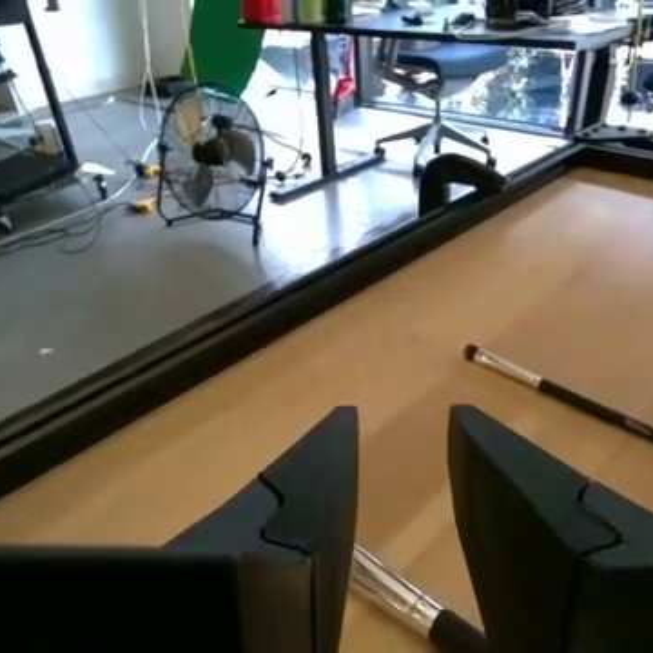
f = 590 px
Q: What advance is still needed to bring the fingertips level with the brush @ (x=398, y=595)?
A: about 72 millimeters
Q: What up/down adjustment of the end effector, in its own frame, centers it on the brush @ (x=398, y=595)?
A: 108 millimeters down
